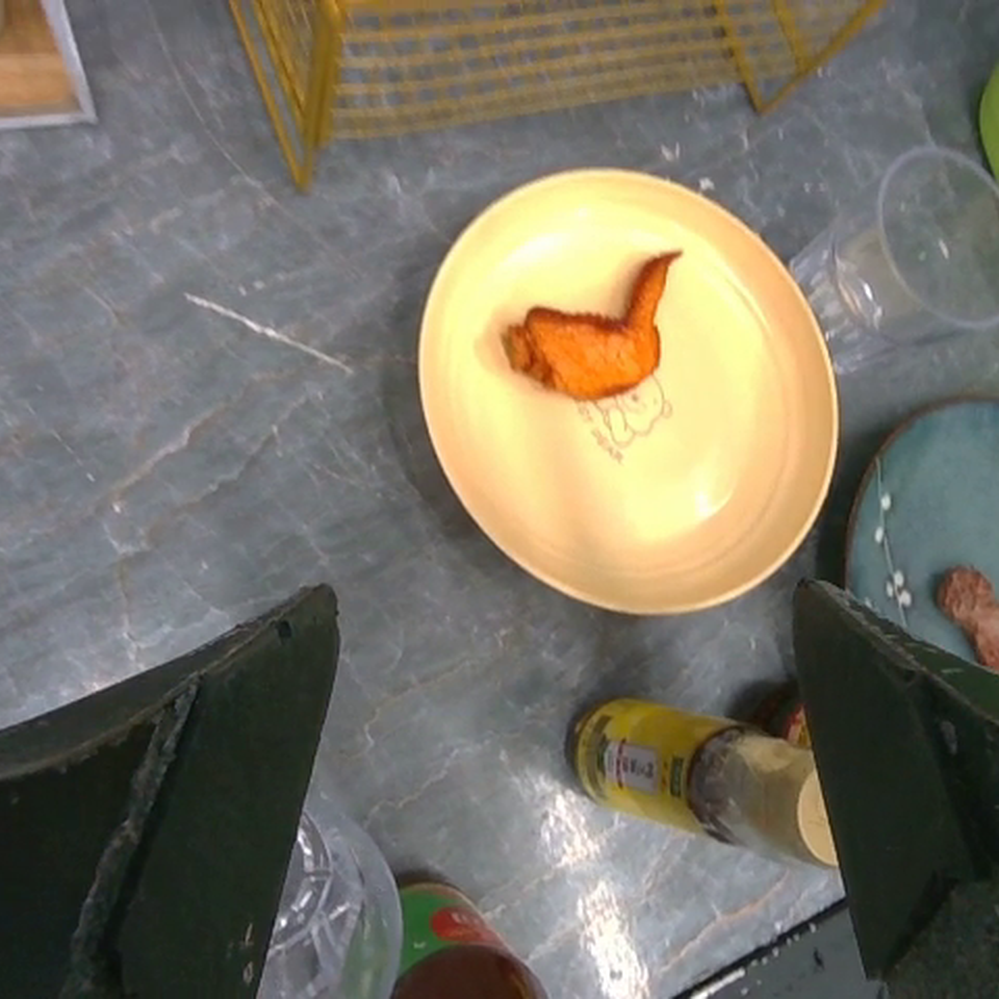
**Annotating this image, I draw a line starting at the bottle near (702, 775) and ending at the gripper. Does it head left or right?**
left

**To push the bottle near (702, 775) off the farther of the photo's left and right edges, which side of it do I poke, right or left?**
right

